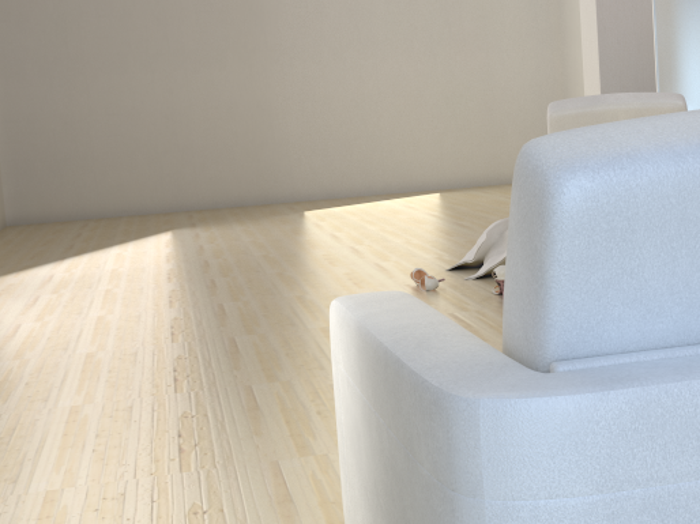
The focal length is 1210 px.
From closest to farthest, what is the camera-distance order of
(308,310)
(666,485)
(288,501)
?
(666,485)
(288,501)
(308,310)

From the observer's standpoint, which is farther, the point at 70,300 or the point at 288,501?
the point at 70,300

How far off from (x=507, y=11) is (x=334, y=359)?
1015cm

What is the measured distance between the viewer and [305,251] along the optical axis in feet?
24.9

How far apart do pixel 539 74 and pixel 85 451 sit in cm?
922

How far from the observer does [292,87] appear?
1152cm

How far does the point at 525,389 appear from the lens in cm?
128

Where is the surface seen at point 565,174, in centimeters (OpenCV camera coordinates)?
(24, -10, 131)

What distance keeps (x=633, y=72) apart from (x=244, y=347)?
5252mm

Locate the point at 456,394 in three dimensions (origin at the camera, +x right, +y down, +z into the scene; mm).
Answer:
(116, 142, 1304)

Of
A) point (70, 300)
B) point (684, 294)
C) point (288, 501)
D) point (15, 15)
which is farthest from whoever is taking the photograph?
point (15, 15)

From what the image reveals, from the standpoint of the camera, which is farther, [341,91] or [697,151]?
[341,91]

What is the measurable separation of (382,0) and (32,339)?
23.5ft

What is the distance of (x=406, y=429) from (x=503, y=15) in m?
10.7

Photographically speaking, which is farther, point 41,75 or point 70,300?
point 41,75

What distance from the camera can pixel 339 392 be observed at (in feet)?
6.75

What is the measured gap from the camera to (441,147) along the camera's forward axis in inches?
465

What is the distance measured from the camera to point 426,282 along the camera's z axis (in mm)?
5625

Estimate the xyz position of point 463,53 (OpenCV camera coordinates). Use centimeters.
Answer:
(112, -204, 1174)

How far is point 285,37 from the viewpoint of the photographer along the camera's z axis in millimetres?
11460

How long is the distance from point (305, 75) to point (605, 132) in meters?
10.3

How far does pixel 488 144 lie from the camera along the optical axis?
11888mm

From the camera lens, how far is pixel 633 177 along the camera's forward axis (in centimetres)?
131
